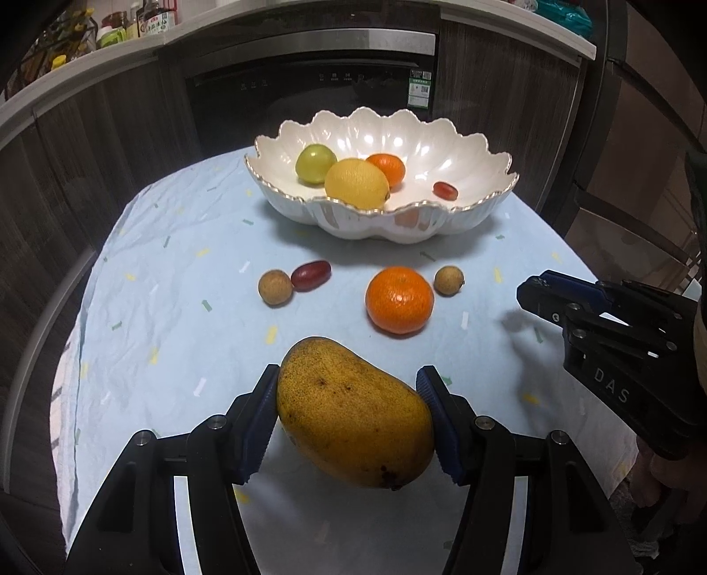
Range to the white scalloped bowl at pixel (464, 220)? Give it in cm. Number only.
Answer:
19.4
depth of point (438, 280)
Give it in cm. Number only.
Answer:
19.9
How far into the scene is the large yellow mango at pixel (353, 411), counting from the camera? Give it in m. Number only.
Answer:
0.088
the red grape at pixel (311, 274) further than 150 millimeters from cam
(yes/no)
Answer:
yes
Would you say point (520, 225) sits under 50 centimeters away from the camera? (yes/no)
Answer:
yes
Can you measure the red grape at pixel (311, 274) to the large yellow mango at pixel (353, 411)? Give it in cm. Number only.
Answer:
13.1
